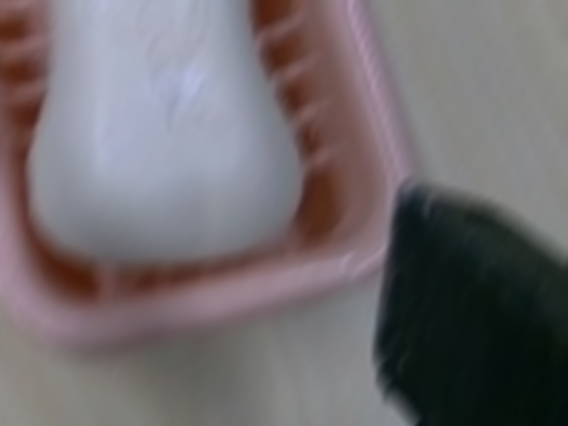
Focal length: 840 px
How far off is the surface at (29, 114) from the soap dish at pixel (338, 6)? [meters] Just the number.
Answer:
0.065
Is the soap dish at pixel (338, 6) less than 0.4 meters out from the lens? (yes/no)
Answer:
yes
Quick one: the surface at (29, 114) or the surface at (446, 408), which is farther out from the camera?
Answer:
surface at (29, 114)
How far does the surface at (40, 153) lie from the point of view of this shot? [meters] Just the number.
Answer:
0.147
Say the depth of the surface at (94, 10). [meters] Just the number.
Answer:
0.145
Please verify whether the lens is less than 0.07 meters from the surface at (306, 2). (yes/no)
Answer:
no
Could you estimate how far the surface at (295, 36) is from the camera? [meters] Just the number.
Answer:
0.183
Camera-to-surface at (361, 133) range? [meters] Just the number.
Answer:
0.172
